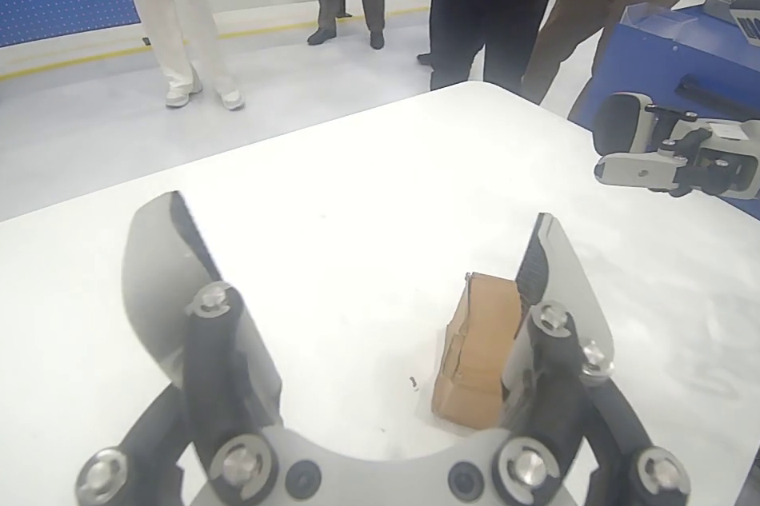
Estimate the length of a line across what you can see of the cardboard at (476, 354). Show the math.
True size ≈ 10.6 cm
Edge pixels: (461, 424), (494, 277)
Size in pixels = √((494 − 461)² + (424 − 277)²) = 151 px
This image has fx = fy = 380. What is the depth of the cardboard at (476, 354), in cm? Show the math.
Distance = focal length × true size ÷ size in pixels = 380 × 10.6 ÷ 151 = 26.7 cm
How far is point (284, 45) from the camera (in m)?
2.677
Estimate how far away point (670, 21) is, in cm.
62.5
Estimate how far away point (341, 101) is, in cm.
205.8
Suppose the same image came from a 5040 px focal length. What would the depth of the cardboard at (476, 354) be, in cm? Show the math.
Distance = focal length × true size ÷ size in pixels = 5040 × 10.6 ÷ 151 = 353.8 cm
